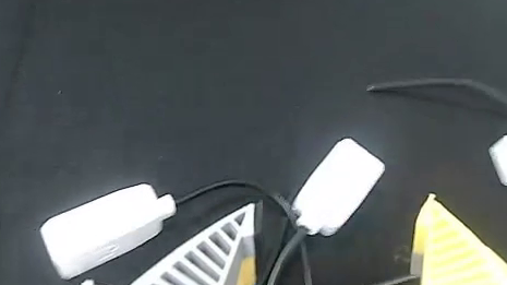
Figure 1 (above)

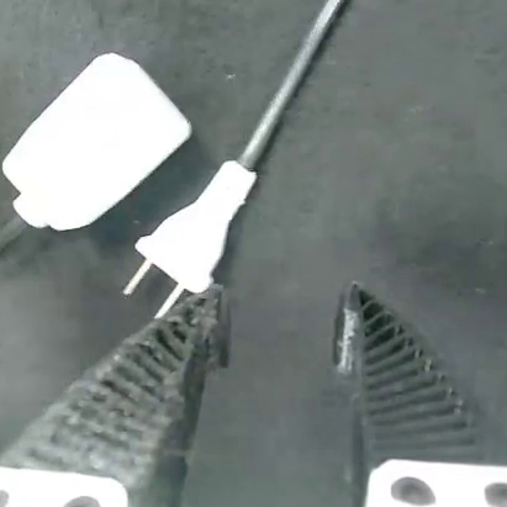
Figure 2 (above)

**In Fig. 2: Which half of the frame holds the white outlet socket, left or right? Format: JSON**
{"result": "left"}

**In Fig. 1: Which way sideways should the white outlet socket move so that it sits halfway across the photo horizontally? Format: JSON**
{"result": "left"}

